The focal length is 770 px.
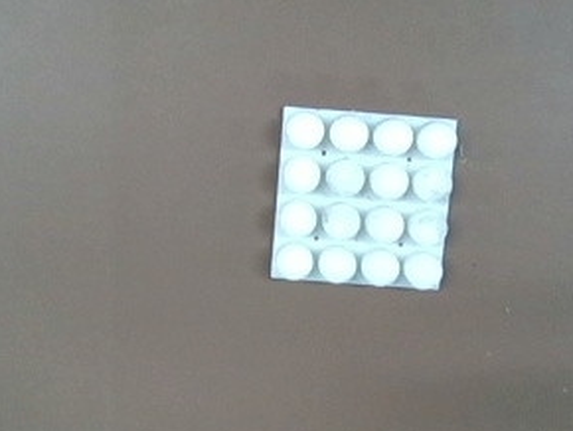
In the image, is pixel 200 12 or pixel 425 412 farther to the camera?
pixel 425 412

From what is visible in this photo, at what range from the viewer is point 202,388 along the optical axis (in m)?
0.586

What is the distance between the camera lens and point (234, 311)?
1.903ft

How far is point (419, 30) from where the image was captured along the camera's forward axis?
56.0 centimetres

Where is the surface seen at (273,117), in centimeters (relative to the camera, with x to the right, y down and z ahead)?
(-1.0, -7.1, 56.5)

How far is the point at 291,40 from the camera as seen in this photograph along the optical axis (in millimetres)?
559

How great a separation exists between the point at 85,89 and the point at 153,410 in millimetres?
248

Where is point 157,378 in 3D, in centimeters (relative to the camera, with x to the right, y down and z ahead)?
(-10.0, 12.6, 58.5)

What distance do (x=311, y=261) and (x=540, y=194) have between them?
0.178 metres

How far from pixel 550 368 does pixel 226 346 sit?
0.820ft

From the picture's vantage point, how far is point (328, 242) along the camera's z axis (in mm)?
572

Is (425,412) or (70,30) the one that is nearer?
(70,30)

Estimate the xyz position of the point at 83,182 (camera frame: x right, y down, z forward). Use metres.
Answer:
(-0.151, -0.024, 0.567)

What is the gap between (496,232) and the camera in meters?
0.577

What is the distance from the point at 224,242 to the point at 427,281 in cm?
15.5

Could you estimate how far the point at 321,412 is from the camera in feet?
1.935

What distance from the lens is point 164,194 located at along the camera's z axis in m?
0.570

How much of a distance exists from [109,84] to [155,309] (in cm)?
17.1

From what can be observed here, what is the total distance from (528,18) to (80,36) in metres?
0.325

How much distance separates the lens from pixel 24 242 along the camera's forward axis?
571 millimetres
